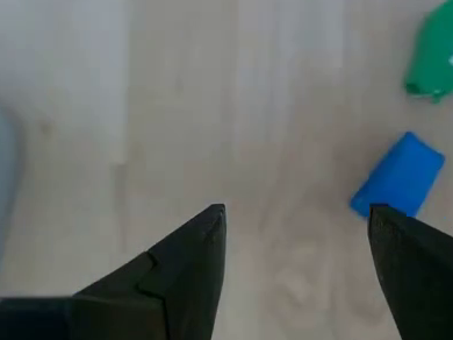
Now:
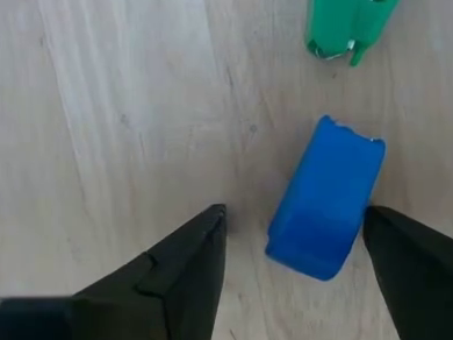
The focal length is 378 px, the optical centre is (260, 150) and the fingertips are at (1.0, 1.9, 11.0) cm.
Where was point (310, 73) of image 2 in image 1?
[402, 105]
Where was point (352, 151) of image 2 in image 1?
[422, 159]
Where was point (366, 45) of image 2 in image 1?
[446, 93]
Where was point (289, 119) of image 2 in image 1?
[383, 130]
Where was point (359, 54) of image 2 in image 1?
[440, 97]
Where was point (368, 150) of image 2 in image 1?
[433, 160]
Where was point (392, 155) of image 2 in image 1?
[444, 170]
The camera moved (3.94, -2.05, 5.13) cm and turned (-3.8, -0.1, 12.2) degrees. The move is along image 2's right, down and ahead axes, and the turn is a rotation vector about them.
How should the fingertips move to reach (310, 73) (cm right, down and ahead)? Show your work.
Match in image 1: (402, 105)
Lens distortion: small
Without the rotation = (402, 105) rotated by (3.8, 0.1, -12.2) degrees = (389, 50)
Shift in x = 389 - 310 = 79 px
Pixels from centre = 389 - 260 = 129 px
Depth = (focal length * move right - pixels from centre * move ahead) / shift = (378 * 3.94 - 129 * 5.13) / 79 = (1489.32 - 661.77) / 79 = 827.55 / 79 = 10.5 cm
Right of the camera = (x - centre x) * depth / focal length = (310 - 260) * 10.5 / 378 = 1.4 cm
Down from the camera = (y - centre y) * depth / focal length = (73 - 150) * 10.5 / 378 = -2.1 cm
Offset = (right, down, depth) - fingertips = (1.4, -2.1, 10.5) - (1.0, 1.9, 11.0) = (0.4, -4.0, -0.5) cm
Between the fingers? no
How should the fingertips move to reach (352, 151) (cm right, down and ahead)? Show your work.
Match in image 1: (422, 159)
Lens distortion: small
Without the rotation = (422, 159) rotated by (3.8, 0.1, -12.2) degrees = (419, 99)
Shift in x = 419 - 352 = 67 px
Pixels from centre = 419 - 260 = 159 px
Depth = (focal length * move right - pixels from centre * move ahead) / shift = (378 * 3.94 - 159 * 5.13) / 67 = (1489.32 - 815.67) / 67 = 673.65 / 67 = 10.1 cm
Right of the camera = (x - centre x) * depth / focal length = (352 - 260) * 10.1 / 378 = 2.5 cm
Down from the camera = (y - centre y) * depth / focal length = (151 - 150) * 10.1 / 378 = 0.0 cm
Offset = (right, down, depth) - fingertips = (2.5, 0.0, 10.1) - (1.0, 1.9, 11.0) = (1.5, -1.9, -0.9) cm
Between the fingers? no
